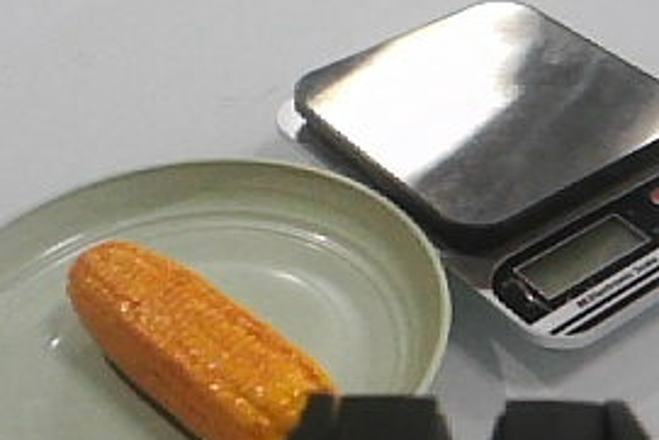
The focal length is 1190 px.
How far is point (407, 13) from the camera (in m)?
0.68
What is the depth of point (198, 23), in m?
0.68
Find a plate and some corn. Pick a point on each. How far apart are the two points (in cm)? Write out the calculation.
Plate: at (15, 424), depth ≈ 42.3 cm
Corn: at (215, 368), depth ≈ 39.1 cm
Gap across the image ≈ 8.0 cm
Depth gap = 42.3 - 39.1 = 3.2 cm
Straight-line distance = √(gap across the image² + depth gap²) = √(8.0² + 3.2²) = 8.6 cm
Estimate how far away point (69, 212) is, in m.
0.50
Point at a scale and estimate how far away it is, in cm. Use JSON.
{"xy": [567, 185], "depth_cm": 47.8}
